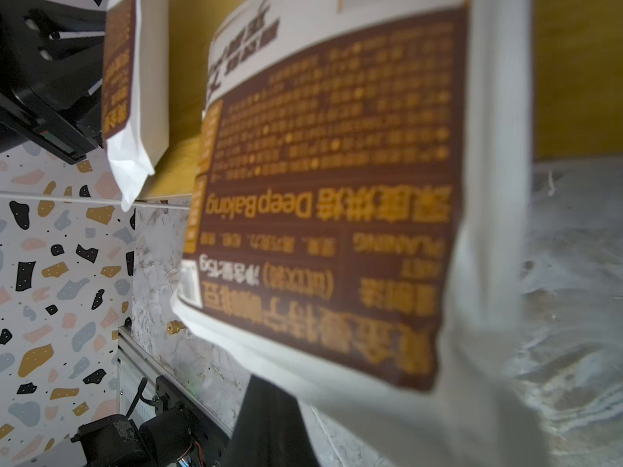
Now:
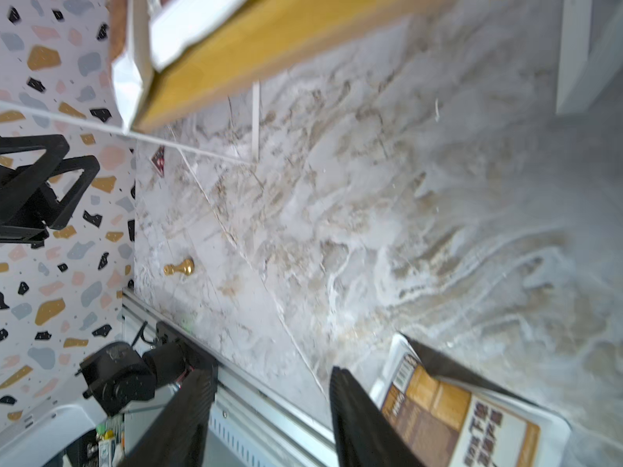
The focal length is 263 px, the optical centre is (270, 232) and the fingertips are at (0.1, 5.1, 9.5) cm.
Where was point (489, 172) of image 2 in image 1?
out of view
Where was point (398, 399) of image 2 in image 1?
out of view
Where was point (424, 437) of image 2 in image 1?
out of view
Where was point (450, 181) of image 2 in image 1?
[576, 282]
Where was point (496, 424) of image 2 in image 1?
out of view
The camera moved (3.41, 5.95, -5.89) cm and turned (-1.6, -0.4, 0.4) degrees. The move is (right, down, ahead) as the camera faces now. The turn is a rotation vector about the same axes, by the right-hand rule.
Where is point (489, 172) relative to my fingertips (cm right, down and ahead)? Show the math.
Match in image 1: out of view, so can't triangulate
Estimated depth ≈ 19.5 cm
Right of the camera ≈ 16.3 cm
Down from the camera ≈ -4.2 cm
Offset = (right, down, depth) − fingertips = (16.3, -4.2, 19.5) − (0.1, 5.1, 9.5) = (16.2, -9.3, 10.0) cm
If I closed now, would that point be between the fingertips? no
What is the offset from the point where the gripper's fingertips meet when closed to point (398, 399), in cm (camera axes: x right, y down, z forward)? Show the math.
Match in image 1: out of view, so can't triangulate
Estimated depth ≈ 21.4 cm
Right of the camera ≈ 10.4 cm
Down from the camera ≈ 12.7 cm
Offset = (right, down, depth) − fingertips = (10.4, 12.7, 21.4) − (0.1, 5.1, 9.5) = (10.3, 7.6, 11.9) cm
If I closed now, would that point be between the fingertips? no
